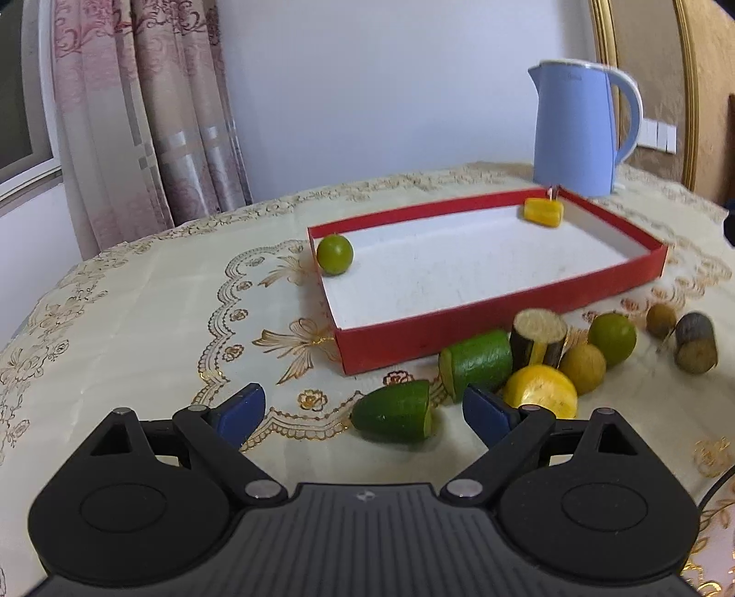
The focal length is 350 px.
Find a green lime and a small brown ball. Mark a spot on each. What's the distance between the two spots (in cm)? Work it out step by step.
Green lime: pixel (335, 253), depth ≈ 30.0 cm
Small brown ball: pixel (659, 318), depth ≈ 18.6 cm
Offset across the image ≈ 25.1 cm
Depth offset = 30.0 − 18.6 = 11.4 cm
Straight-line distance = √(offset across the image² + depth offset²) = √(25.1² + 11.4²) = 27.6 cm
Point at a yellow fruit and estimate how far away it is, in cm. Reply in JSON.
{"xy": [534, 384], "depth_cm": 15.2}
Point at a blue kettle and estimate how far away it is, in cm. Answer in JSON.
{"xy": [578, 154], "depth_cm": 43.5}
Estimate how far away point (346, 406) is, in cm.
18.9
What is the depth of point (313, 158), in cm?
117.5
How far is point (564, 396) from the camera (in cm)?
15.0
